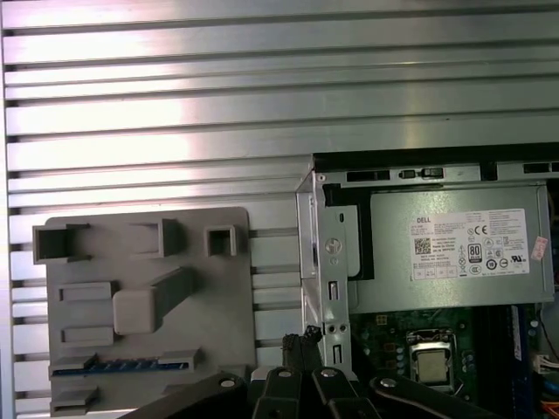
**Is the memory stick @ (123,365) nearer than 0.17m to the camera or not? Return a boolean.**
False

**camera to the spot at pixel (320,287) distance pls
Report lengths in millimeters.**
Approximately 207mm

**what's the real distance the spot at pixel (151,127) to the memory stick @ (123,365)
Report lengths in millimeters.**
Approximately 254mm

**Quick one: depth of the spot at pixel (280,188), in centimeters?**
Approximately 38.0cm

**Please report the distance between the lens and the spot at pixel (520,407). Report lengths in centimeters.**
Approximately 34.5cm

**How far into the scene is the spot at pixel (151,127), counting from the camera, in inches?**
Approximately 15.0in

